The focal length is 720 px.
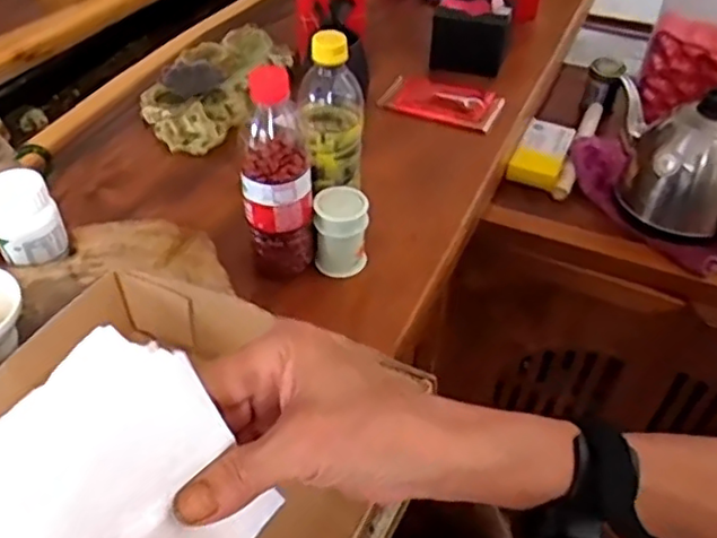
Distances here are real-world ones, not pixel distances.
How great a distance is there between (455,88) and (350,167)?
33.4 cm

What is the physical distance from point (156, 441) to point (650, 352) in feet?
2.504

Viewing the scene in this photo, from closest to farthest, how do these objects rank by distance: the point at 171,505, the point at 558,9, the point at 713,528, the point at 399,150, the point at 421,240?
1. the point at 171,505
2. the point at 713,528
3. the point at 421,240
4. the point at 399,150
5. the point at 558,9

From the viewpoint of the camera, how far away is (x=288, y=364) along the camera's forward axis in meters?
0.328

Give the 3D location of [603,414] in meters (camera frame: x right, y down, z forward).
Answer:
(0.353, 0.210, 1.057)

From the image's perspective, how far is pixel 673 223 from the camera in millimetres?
842

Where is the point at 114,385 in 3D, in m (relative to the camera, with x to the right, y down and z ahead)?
(-0.092, 0.044, 0.266)

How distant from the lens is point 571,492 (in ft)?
1.168

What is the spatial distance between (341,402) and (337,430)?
12 millimetres

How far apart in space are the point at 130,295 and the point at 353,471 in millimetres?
321

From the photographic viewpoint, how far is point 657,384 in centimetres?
96.5

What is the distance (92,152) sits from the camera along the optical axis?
87.1 centimetres

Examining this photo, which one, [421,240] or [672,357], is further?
[672,357]

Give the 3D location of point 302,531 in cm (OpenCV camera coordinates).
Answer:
(-3.4, 15.6, 42.4)

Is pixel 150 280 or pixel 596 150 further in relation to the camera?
pixel 596 150

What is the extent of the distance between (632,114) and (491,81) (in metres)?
0.210

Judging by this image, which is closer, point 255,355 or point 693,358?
point 255,355

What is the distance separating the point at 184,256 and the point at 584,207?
1.692 feet

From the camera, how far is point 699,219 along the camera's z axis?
84.2cm

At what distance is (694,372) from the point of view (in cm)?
92.0

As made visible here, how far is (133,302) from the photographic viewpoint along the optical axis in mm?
569

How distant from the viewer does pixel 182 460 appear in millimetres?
303

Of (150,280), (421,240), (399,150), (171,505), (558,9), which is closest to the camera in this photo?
(171,505)
